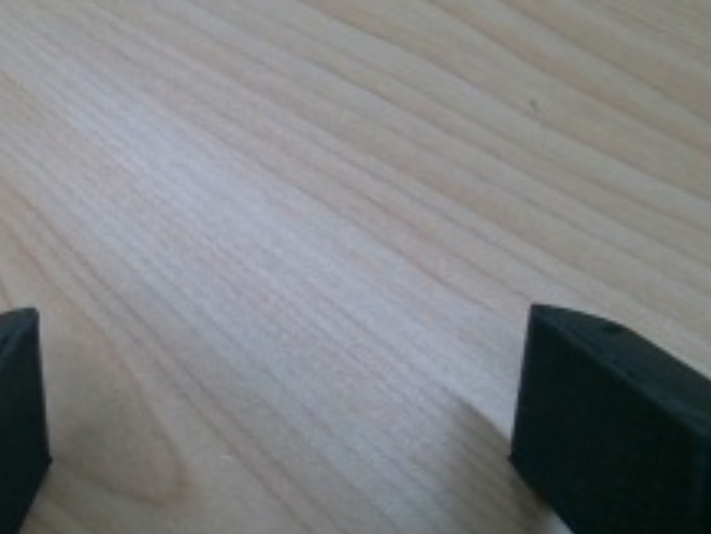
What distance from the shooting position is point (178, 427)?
0.105m

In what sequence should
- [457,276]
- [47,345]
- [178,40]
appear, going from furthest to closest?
[178,40] → [457,276] → [47,345]

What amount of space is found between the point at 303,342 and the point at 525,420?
1.43 inches

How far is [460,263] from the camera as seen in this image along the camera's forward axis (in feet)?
0.426

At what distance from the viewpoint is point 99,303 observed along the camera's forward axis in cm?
11.4

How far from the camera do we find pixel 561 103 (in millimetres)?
156

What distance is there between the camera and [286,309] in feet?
0.391

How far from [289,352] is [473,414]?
30 mm

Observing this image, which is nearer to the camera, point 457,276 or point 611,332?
point 611,332

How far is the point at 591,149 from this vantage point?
0.491 ft

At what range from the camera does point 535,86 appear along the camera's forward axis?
15.7 centimetres

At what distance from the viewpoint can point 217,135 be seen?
137 millimetres

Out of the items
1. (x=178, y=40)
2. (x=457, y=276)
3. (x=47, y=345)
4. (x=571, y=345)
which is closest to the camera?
(x=571, y=345)

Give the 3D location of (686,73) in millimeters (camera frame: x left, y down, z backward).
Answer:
(-68, -40, -166)

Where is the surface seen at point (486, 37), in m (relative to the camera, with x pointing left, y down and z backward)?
(-0.027, -0.049, -0.163)

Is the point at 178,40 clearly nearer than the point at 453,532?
No

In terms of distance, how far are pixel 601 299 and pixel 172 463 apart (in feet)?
0.254

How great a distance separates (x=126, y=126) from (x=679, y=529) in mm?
111

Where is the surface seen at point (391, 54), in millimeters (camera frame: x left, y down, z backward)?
(-7, -45, -156)

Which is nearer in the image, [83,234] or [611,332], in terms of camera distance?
[611,332]

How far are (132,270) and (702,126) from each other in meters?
0.116

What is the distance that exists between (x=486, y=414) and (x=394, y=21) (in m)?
0.091

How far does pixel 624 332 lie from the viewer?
3.47 inches
